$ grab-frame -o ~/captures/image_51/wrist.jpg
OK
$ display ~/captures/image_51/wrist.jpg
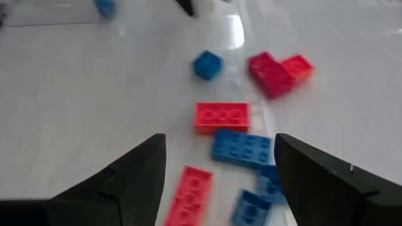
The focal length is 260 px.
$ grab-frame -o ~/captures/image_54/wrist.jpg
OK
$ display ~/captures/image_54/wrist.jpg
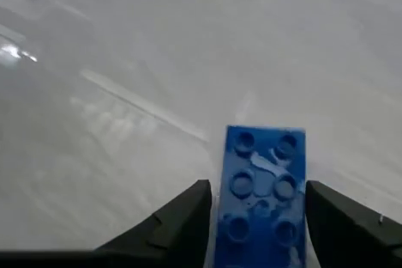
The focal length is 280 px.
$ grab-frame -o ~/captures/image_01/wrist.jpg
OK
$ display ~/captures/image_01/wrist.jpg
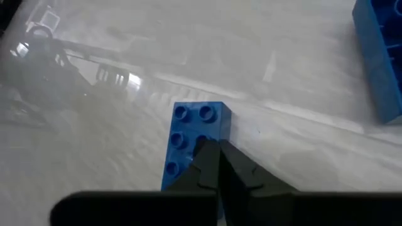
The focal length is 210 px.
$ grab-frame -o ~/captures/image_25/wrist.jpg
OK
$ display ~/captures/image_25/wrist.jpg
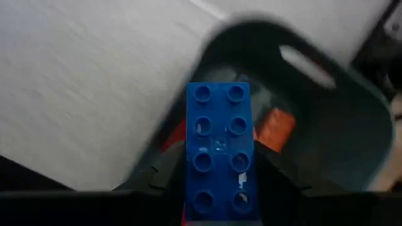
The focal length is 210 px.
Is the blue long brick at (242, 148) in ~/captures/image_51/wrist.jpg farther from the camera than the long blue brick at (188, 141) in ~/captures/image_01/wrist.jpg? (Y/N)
Y
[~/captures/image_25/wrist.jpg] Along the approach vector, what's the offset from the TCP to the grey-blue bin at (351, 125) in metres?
roughly 0.100m
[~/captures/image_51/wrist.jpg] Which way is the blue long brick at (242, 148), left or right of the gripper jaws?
right
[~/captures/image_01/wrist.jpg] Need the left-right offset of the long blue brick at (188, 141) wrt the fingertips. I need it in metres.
left 0.017m
